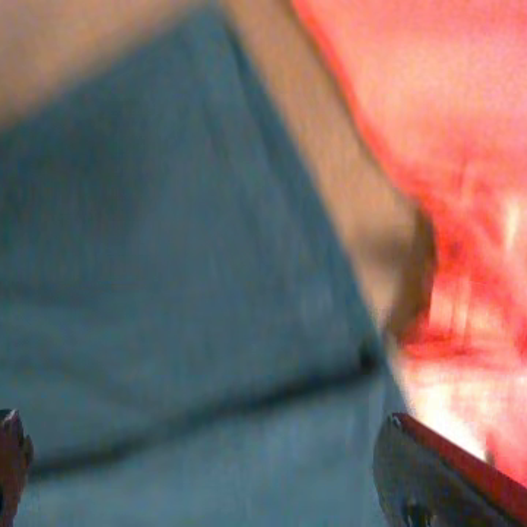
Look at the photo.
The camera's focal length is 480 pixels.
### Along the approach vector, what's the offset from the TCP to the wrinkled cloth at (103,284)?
around 19 cm

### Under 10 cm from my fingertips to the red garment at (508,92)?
no

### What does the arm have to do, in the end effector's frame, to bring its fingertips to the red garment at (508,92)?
right 15 cm, up 5 cm and forward 17 cm

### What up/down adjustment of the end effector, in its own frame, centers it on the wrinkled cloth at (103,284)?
down 6 cm

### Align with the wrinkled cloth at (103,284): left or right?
left

